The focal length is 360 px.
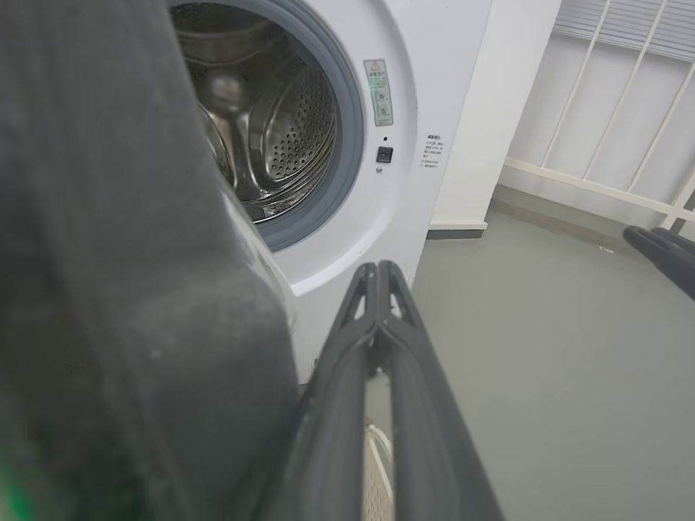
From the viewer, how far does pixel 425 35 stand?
411mm

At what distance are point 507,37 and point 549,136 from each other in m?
0.853

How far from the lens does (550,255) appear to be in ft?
4.495

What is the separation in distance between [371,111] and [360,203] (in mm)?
134

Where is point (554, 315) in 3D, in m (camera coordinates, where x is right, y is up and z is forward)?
(0.635, -0.173, 1.040)

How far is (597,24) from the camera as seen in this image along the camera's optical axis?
1.378 metres

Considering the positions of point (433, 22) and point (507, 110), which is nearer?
point (433, 22)

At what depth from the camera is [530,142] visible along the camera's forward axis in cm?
174.0

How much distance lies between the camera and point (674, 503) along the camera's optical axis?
0.589 meters

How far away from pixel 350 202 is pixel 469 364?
535 millimetres

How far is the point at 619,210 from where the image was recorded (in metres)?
1.637

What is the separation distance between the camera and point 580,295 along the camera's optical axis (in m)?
1.159

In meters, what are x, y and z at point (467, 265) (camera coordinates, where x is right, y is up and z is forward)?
(0.420, -0.018, 1.226)

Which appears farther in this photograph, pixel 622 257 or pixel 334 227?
pixel 622 257

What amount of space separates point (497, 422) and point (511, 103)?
1001 mm

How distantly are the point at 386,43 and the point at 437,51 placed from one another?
0.213 ft

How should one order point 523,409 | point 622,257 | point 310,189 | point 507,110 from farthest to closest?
point 622,257
point 507,110
point 523,409
point 310,189

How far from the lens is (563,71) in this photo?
60.23 inches

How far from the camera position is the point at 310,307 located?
1.971 feet

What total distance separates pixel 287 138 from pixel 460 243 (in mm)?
810

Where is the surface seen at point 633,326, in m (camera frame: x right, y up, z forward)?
(0.905, -0.214, 1.039)

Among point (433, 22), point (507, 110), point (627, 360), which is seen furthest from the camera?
point (507, 110)

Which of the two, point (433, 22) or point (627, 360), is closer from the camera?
point (433, 22)
